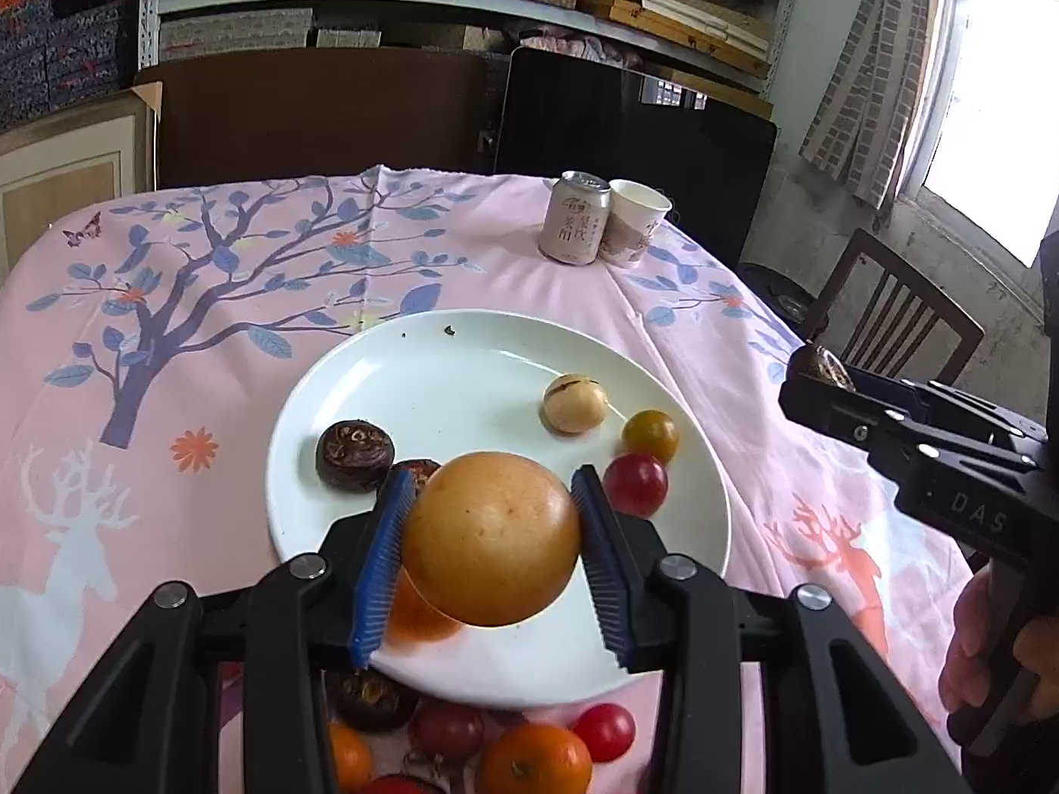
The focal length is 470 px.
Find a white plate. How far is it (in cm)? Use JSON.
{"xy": [449, 382], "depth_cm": 31.3}
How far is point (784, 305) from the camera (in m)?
1.261
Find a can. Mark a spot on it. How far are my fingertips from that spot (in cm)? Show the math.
Where the fingertips would meet: at (490, 485), depth ≈ 13.1 cm
Can: at (580, 203), depth ≈ 45.2 cm
Forward = object depth - fingertip depth = 45.2 - 13.1 = 32.1 cm
Right of the fingertips ≈ 9.1 cm
Down from the fingertips ≈ -19.7 cm
Total distance = √(forward² + right² + down²) = √(32.1² + 9.1² + (-19.7)²) = 38.7 cm
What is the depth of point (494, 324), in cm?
33.8
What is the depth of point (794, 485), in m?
0.302
